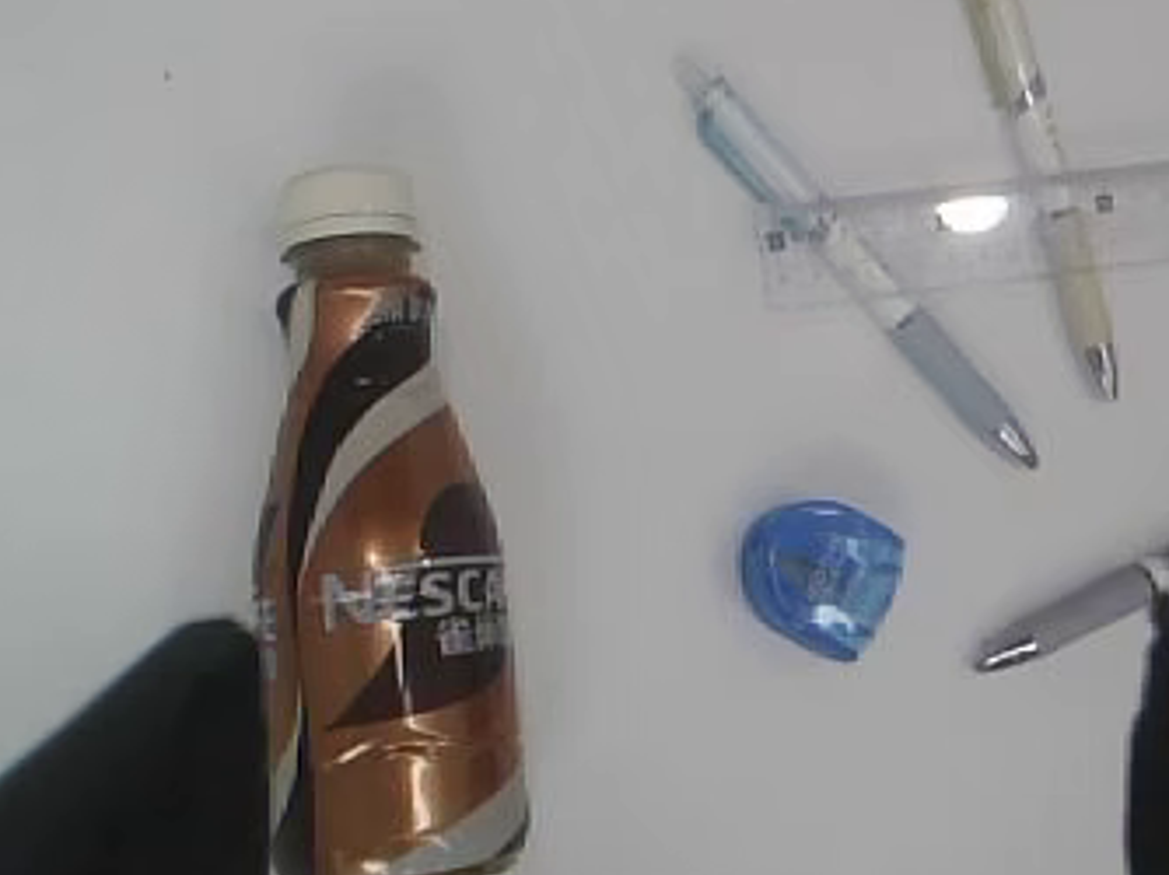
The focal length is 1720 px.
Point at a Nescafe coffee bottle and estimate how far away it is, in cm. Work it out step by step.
Position in the image: (383, 642)
Endpoints: (260, 539), (491, 524)
Apparent size = sqrt((491 - 260)^2 + (539 - 524)^2) = 231 px
True size: about 5.1 cm
Depth = focal length * true size / apparent size = 1720 * 5.1 / 231 = 38.0 cm
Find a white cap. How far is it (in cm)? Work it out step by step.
Position in the image: (330, 201)
Endpoints: (278, 214), (411, 199)
Apparent size = sqrt((411 - 278)^2 + (214 - 199)^2) = 134 px
True size: about 3.1 cm
Depth = focal length * true size / apparent size = 1720 * 3.1 / 134 = 39.8 cm
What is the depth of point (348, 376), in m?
0.393
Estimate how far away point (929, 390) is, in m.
0.476
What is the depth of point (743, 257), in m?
0.470
